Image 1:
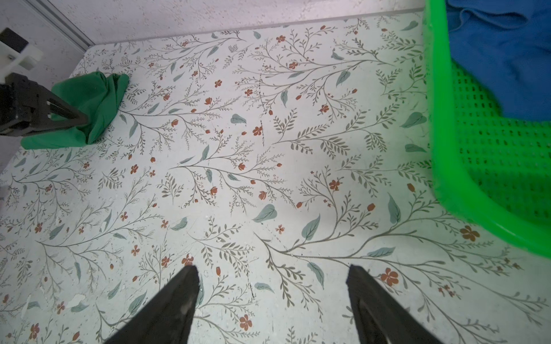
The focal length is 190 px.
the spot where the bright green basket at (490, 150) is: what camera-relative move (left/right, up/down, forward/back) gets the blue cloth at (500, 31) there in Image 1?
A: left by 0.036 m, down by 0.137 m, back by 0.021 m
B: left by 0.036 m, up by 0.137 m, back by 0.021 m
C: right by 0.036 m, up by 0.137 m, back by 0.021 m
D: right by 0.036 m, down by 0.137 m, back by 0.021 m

A

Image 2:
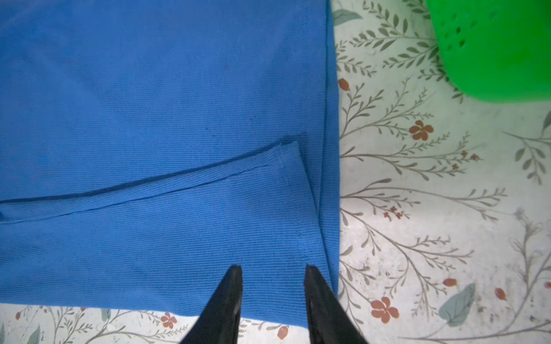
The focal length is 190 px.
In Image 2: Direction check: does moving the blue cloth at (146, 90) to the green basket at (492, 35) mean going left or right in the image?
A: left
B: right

B

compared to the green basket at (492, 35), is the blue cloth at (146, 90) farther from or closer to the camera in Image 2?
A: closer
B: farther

B

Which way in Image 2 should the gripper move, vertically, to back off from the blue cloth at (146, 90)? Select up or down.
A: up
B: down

B

